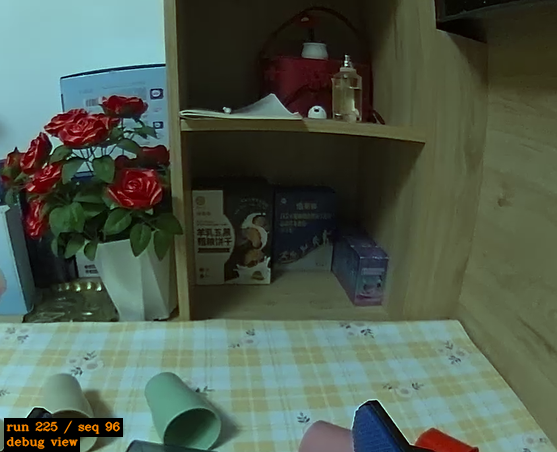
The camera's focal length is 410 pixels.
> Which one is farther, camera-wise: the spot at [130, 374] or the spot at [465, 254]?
spot at [465, 254]
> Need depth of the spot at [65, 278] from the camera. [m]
0.897
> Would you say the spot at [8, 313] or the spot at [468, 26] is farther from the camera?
spot at [8, 313]
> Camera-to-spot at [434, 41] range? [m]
0.628
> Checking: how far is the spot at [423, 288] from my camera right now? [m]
0.758
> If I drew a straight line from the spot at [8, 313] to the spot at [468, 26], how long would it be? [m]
1.089
